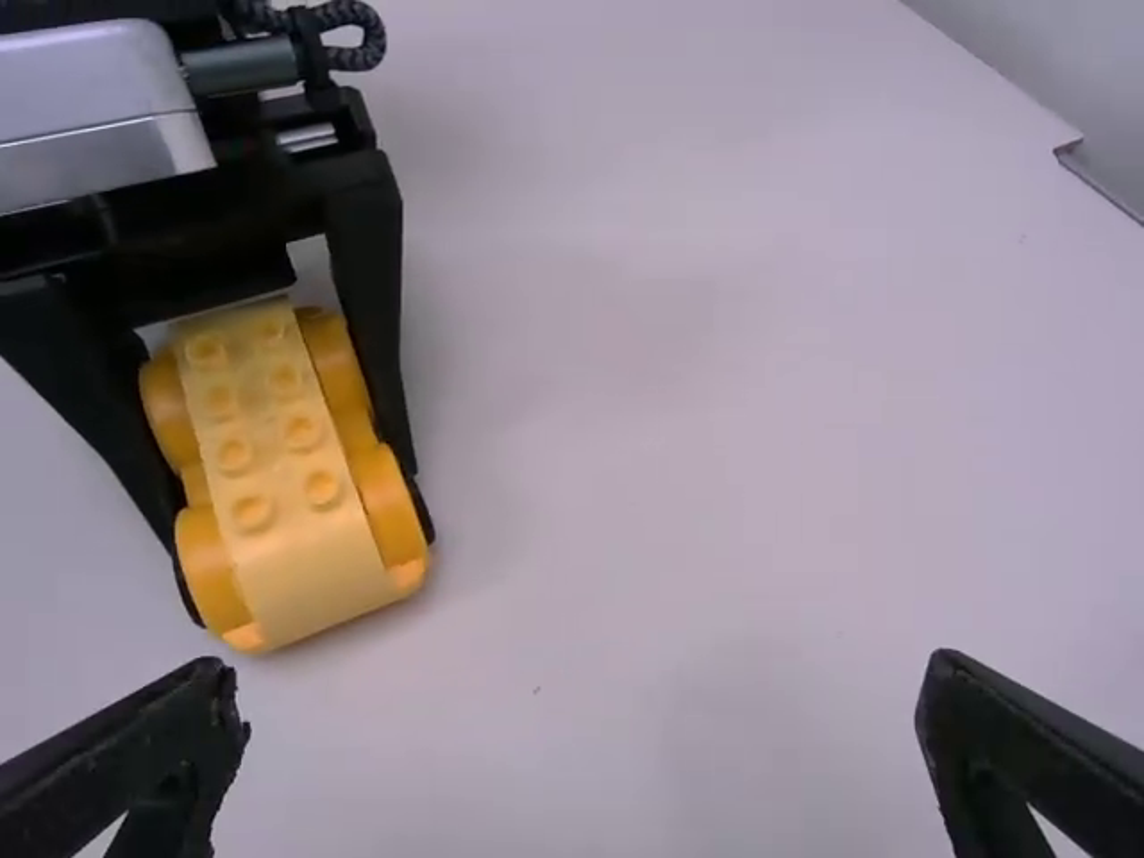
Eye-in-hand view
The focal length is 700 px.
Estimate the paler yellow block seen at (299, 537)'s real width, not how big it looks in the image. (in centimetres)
4.8 centimetres.
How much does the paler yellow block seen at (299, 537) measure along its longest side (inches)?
3.5 inches.
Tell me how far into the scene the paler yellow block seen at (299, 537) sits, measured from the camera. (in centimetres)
16.3 centimetres.
